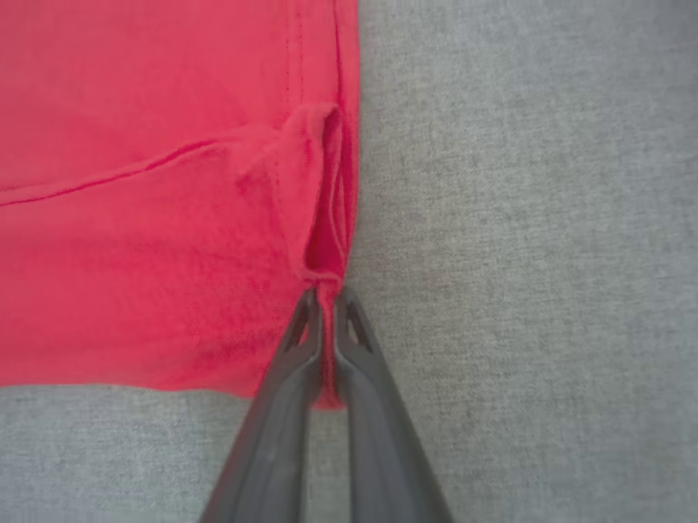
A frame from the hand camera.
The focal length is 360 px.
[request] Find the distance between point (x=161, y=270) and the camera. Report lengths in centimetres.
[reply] Around 11.6 cm
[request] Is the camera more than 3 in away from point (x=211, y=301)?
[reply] Yes
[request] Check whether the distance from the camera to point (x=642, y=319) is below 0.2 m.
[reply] Yes
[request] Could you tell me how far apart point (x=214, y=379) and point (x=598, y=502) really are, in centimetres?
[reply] Around 11.7 cm
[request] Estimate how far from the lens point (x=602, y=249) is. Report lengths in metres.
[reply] Around 0.103 m
